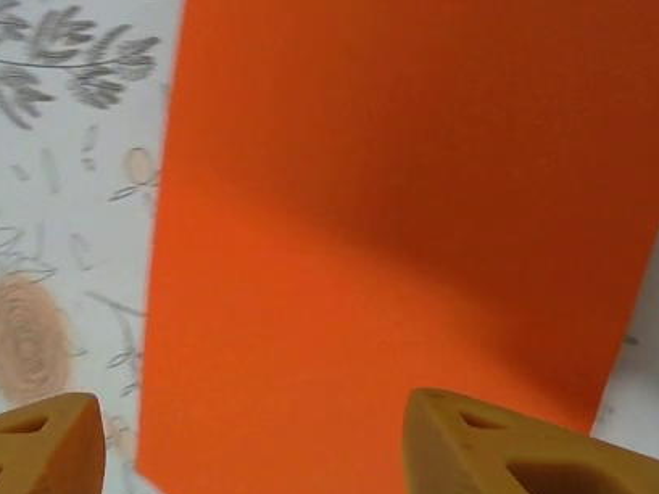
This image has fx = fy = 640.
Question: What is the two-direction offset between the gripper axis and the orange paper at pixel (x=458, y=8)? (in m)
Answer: right: 0.035 meters and up: 0.052 meters

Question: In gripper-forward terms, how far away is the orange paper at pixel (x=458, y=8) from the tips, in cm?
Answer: 4.2 centimeters

